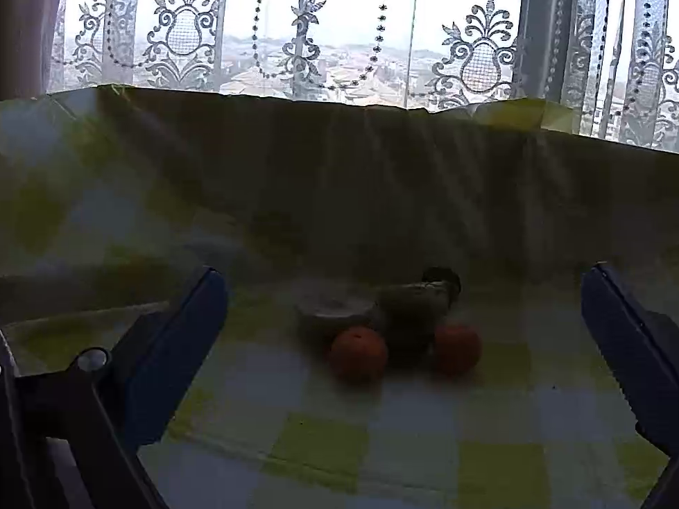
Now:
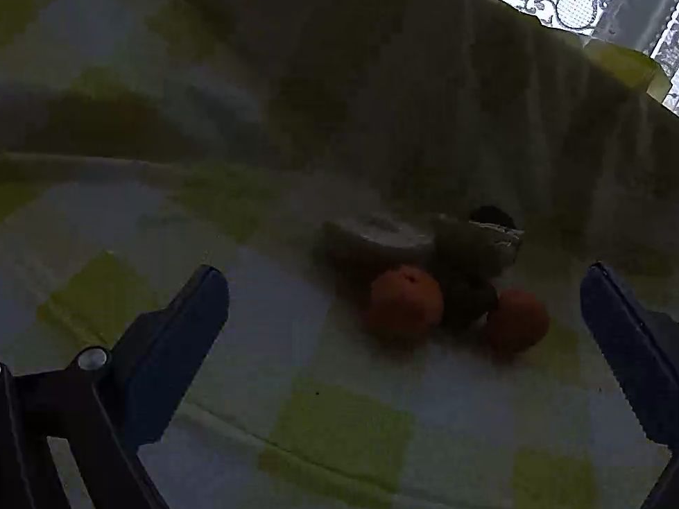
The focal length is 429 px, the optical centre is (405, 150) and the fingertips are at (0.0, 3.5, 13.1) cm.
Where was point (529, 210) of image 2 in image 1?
[473, 258]
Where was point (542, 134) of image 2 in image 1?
[464, 196]
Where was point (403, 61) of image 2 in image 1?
[334, 178]
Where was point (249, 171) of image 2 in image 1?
[246, 290]
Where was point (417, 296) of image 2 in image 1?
[361, 346]
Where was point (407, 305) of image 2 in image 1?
[352, 354]
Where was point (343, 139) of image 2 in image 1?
[310, 248]
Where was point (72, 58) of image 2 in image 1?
[98, 242]
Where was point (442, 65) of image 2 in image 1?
[363, 172]
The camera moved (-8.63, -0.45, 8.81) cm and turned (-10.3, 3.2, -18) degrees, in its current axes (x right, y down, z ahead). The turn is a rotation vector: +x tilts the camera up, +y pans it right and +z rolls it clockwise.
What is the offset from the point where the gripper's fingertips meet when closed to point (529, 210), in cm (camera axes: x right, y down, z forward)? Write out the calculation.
Same point in image 1: (473, 258)
Lens distortion: small
Corrected for the turn = (473, 258) rotated by (10.3, -3.2, 18) degrees = (424, 191)
Shift in x = 424 - 529 = -105 px
Pixels from centre = 424 - 405 = 19 px
Depth = (focal length × move right - pixels from centre × move ahead) / shift = (429 × (-8.63) - 19 × 8.81) / (-105) = (-3702.27 - 167.39) / (-105) = -3869.66 / (-105) = 36.9 cm
Right of the camera ≈ 11.1 cm
Down from the camera ≈ 5.4 cm
From the fingertips = (right, down, depth) - fingertips = (11.1, 5.4, 36.9) - (0.0, 3.5, 13.1) = (11.1, 1.9, 23.8) cm
Between the fingers? no
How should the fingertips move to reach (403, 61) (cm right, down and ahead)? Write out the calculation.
Same point in image 1: (334, 178)
Lens distortion: small
Corrected for the turn = (334, 178) rotated by (10.3, -3.2, 18) degrees = (316, 74)
Shift in x = 316 - 403 = -87 px
Pixels from centre = 316 - 405 = -89 px
Depth = (focal length × move right - pixels from centre × move ahead) / shift = (429 × (-8.63) - (-89) × 8.81) / (-87) = (-3702.27 - (-784.09)) / (-87) = -2918.18 / (-87) = 33.5 cm
Right of the camera = (x - centre x) × depth / focal length = (403 - 405) × 33.5 / 429 = -0.2 cm
Down from the camera = (y - centre y) × depth / focal length = (61 - 150) × 33.5 / 429 = -6.9 cm
From the fingertips = (right, down, depth) - fingertips = (-0.2, -6.9, 33.5) - (0.0, 3.5, 13.1) = (-0.2, -10.4, 20.4) cm
Between the fingers? no
